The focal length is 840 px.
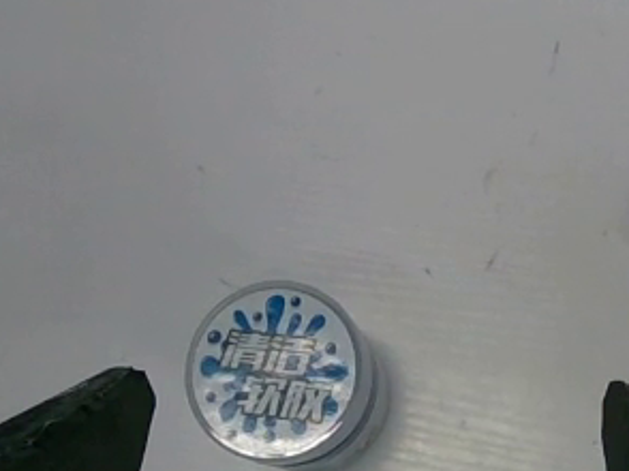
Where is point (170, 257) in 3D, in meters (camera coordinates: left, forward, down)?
(0.064, 0.389, 0.011)

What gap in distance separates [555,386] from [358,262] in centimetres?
10.0

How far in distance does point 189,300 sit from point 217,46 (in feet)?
0.41

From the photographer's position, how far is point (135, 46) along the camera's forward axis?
42.9 cm

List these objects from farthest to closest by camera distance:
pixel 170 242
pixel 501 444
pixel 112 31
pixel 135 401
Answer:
pixel 112 31 → pixel 170 242 → pixel 501 444 → pixel 135 401

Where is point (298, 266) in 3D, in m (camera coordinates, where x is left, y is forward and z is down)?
(0.006, 0.375, 0.014)

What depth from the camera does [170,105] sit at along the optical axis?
414 millimetres

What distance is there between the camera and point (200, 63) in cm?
41.8

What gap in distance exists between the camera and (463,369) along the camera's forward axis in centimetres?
34.5

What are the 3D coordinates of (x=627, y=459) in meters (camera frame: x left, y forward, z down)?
(-0.049, 0.125, 0.035)

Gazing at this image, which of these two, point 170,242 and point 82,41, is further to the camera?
point 82,41

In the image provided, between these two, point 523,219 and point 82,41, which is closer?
point 523,219

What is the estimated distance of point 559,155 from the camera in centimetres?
36.6

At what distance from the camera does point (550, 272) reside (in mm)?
350

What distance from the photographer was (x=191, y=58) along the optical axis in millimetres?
420

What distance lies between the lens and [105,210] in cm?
40.3

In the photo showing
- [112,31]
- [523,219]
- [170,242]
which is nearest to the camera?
[523,219]

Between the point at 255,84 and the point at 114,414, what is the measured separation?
288 millimetres

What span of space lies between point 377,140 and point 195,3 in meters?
0.12

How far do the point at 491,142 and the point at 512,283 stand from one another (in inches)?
2.61

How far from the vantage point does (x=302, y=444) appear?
11.02 inches

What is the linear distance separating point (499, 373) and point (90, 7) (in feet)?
0.89

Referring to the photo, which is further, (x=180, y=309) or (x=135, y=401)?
(x=180, y=309)
